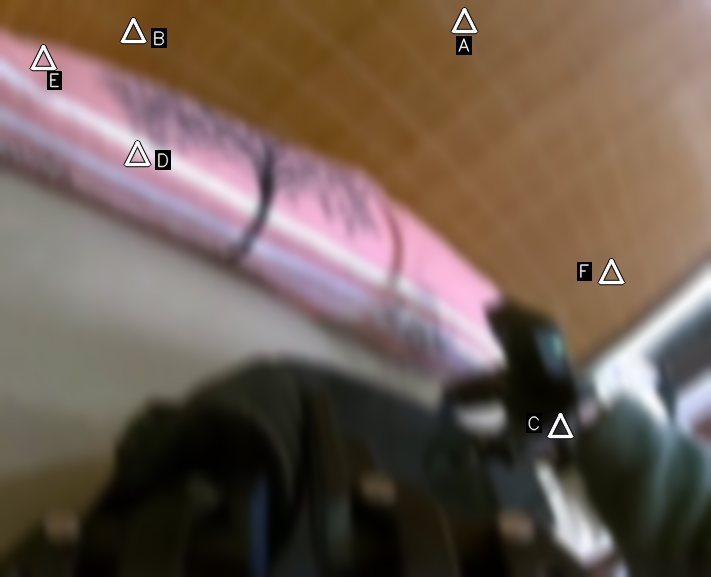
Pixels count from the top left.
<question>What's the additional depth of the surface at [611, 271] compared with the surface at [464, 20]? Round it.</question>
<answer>17 inches</answer>
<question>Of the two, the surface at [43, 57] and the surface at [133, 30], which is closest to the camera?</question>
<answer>the surface at [43, 57]</answer>
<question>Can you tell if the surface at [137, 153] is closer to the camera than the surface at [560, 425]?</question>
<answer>yes</answer>
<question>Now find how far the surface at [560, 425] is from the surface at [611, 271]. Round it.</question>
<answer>24 inches</answer>
